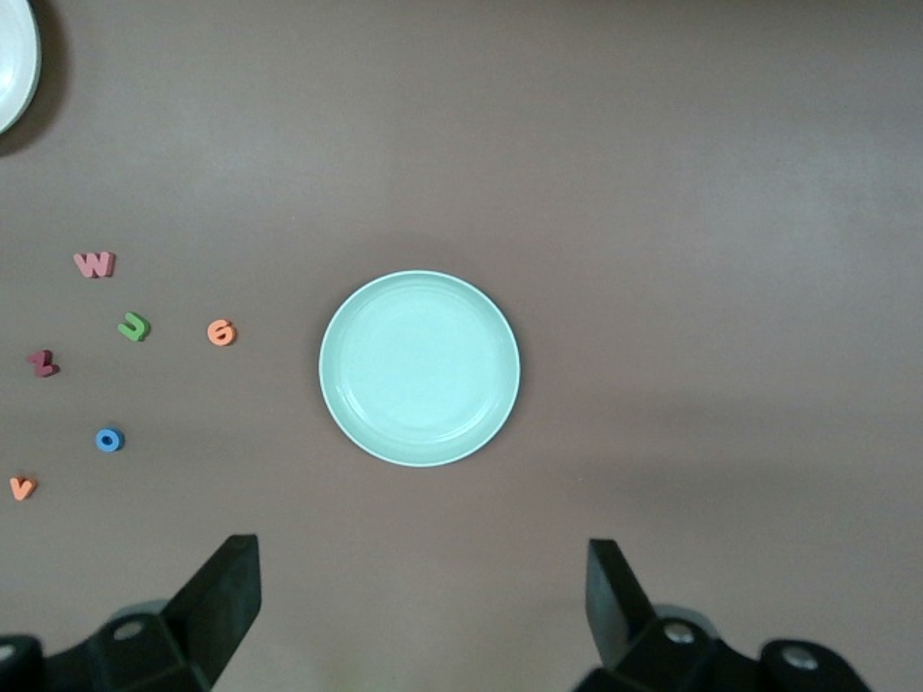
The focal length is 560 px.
Relative to the camera, the blue plate seen at [418, 349] sits at a depth of fifty-seven centimetres.
The left/right gap between the gripper fingers and the blue plate seen at [418, 349] measures three centimetres left.
Judging by the wrist camera, the tool tip reaches alignment with the blue plate seen at [418, 349] by moving up.
